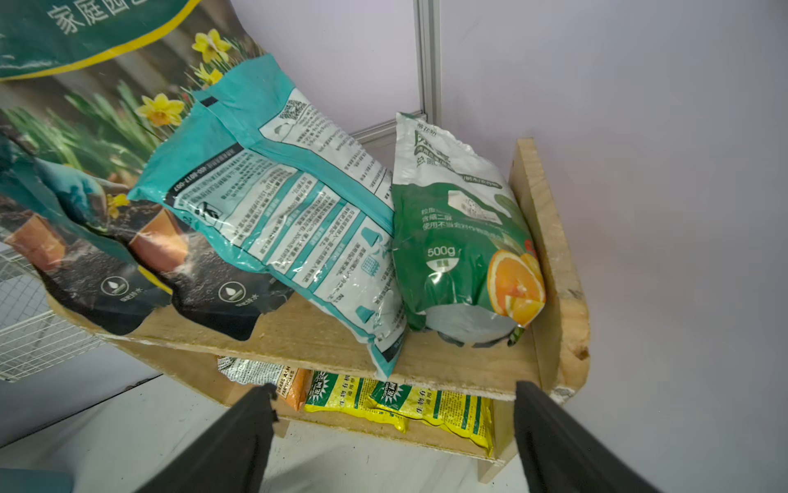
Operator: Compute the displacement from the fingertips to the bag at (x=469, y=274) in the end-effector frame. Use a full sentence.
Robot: The move that takes the tool tip to the bag at (x=469, y=274), in its own frame, is 3.9 cm right, 1.1 cm up and 5.7 cm forward.
